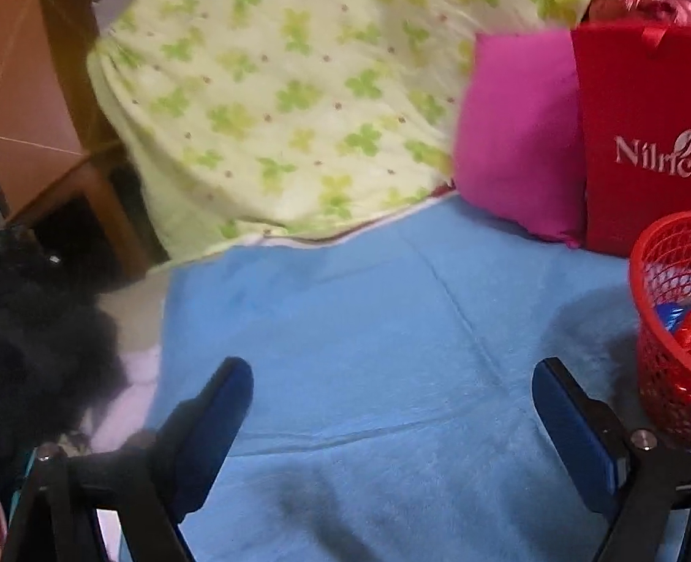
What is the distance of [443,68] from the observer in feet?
2.630

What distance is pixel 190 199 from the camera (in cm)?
105.7

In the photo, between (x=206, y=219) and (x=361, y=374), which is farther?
(x=206, y=219)

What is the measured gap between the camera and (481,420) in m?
0.348

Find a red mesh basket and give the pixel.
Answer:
(679, 393)

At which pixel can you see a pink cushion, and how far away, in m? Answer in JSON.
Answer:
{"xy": [519, 132], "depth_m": 0.515}

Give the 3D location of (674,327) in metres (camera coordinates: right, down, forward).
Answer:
(0.291, 0.048, 0.240)

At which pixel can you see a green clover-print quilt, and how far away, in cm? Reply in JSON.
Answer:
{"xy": [317, 40], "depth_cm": 89.9}

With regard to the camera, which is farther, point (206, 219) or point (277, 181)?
point (206, 219)

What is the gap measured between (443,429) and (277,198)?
0.728 m

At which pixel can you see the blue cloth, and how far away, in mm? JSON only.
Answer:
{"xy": [366, 329], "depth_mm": 546}

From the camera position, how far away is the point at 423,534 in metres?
0.273

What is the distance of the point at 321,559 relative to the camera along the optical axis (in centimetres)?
28.3

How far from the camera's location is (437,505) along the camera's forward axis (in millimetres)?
292

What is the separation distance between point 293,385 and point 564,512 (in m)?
0.372

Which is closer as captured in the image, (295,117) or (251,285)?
(251,285)

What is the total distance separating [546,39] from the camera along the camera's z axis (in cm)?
47.7

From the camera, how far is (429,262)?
628mm

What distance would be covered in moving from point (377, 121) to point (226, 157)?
0.425 m

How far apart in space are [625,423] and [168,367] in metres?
0.701

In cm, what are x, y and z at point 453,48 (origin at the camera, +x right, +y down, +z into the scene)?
(24.4, -55.0, 74.1)
